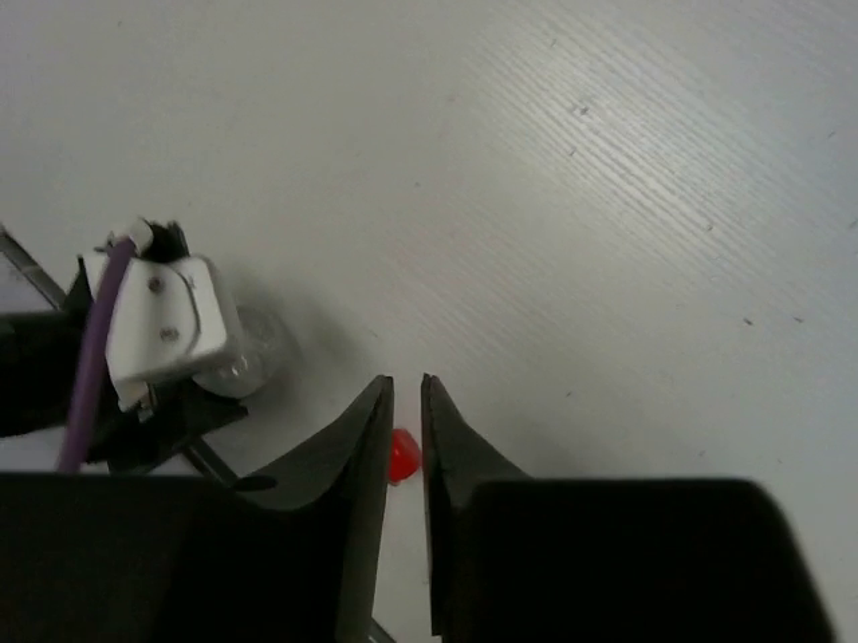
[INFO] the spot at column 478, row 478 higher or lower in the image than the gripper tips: lower
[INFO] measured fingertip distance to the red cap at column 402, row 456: 17.0 cm
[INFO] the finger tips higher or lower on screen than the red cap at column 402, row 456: higher
